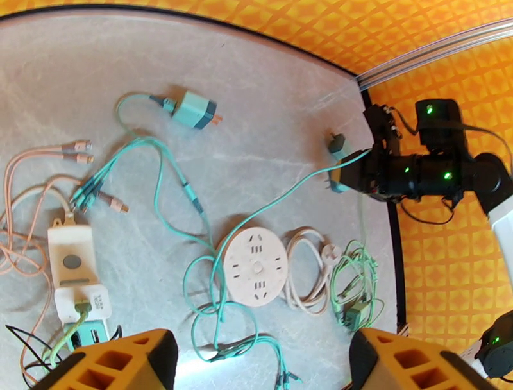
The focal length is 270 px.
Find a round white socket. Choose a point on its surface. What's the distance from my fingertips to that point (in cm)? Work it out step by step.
Where the fingertips would meet: pixel (264, 337), depth ≈ 9.0 cm
Round white socket: pixel (255, 263), depth ≈ 33.2 cm
Ahead = object depth - fingertip depth = 33.2 - 9.0 = 24.2 cm
Right of the fingertips ≈ -0.6 cm
Down from the fingertips ≈ 2.3 cm
Total distance = sqrt(ahead^2 + right^2 + down^2) = sqrt(24.2^2 + (-0.6)^2 + 2.3^2) = 24.3 cm
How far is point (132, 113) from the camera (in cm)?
29.0
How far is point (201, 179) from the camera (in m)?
0.338
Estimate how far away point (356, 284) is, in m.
0.500
